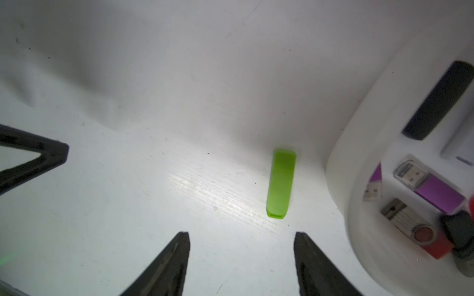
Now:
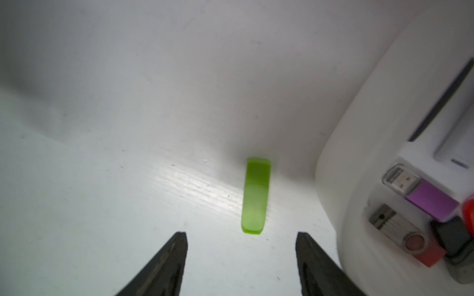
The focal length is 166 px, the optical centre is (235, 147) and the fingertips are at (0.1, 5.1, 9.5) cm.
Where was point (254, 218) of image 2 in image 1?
[278, 203]
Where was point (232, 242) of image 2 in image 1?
[256, 226]
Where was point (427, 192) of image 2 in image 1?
[435, 186]
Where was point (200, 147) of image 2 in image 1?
[233, 137]
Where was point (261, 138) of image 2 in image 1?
[287, 132]
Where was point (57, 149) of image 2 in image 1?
[110, 136]
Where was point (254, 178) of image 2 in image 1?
[280, 167]
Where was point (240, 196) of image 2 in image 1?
[265, 183]
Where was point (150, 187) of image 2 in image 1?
[186, 172]
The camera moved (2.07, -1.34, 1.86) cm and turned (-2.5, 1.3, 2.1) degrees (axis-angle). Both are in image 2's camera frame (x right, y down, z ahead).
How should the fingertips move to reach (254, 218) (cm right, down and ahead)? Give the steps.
Match in image 1: (278, 203)
Lens distortion: small
Without the rotation = (278, 203) rotated by (2.5, -1.3, -2.1) degrees = (275, 193)
Parallax in y = 193 - 218 = -25 px
Pixels from centre = 193 - 147 = 46 px
Depth = (focal length × move down - pixels from centre × move ahead) / parallax = (166 × (-1.34) - 46 × 1.86) / (-25) = (-222.44 - 85.56) / (-25) = -308 / (-25) = 12.3 cm
Right of the camera ≈ 1.3 cm
Down from the camera ≈ 4.9 cm
Offset = (right, down, depth) - fingertips = (1.3, 4.9, 12.3) - (0.1, 5.1, 9.5) = (1.2, -0.2, 2.8) cm
Between the fingers? no
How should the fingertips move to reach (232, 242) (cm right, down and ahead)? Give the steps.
Match in image 1: (256, 226)
Lens distortion: small
Without the rotation = (256, 226) rotated by (2.5, -1.3, -2.1) degrees = (254, 216)
Parallax in y = 216 - 242 = -26 px
Pixels from centre = 216 - 147 = 69 px
Depth = (focal length × move down - pixels from centre × move ahead) / parallax = (166 × (-1.34) - 69 × 1.86) / (-26) = (-222.44 - 128.34) / (-26) = -350.78 / (-26) = 13.5 cm
Right of the camera ≈ -0.3 cm
Down from the camera ≈ 7.2 cm
Offset = (right, down, depth) - fingertips = (-0.3, 7.2, 13.5) - (0.1, 5.1, 9.5) = (-0.4, 2.1, 4.0) cm
Between the fingers? no
